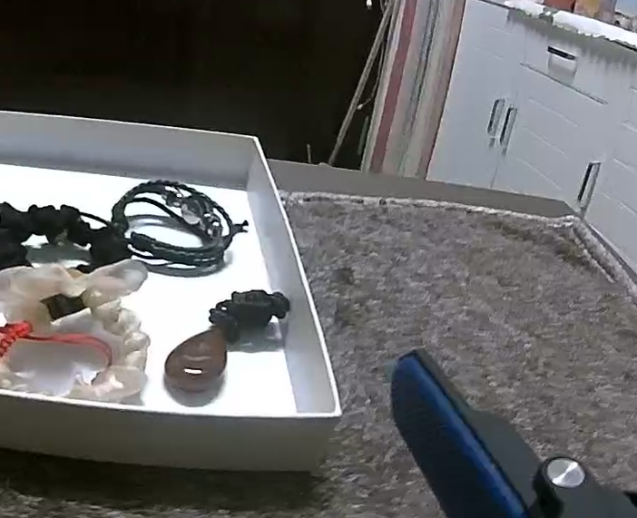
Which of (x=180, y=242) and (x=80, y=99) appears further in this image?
(x=80, y=99)

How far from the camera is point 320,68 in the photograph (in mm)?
1789

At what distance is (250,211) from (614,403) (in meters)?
0.253

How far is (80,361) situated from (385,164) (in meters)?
1.721

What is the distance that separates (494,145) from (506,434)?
1.371m

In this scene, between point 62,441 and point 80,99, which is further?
point 80,99

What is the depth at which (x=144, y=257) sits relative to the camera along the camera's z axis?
0.909ft

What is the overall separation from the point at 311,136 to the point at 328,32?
0.367 m

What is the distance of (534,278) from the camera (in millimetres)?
373

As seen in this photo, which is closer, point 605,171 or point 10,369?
point 10,369

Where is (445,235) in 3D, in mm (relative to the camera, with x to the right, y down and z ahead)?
(92, -15, 398)

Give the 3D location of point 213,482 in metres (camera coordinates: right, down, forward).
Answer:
(-0.033, 0.080, 0.185)

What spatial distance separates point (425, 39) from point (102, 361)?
158.9 centimetres

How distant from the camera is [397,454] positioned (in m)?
0.218

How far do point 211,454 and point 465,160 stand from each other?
1.425 metres

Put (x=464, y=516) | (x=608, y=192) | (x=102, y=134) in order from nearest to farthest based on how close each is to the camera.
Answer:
(x=464, y=516) → (x=102, y=134) → (x=608, y=192)

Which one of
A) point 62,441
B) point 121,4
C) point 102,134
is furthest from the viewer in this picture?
point 121,4

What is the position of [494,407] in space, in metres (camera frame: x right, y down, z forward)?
(0.088, 0.071, 0.255)

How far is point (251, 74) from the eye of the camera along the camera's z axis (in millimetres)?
1751

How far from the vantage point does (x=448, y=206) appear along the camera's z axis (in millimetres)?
438

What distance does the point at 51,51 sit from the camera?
1.555m

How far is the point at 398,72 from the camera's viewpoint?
174.8 centimetres

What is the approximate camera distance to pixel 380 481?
0.204 meters
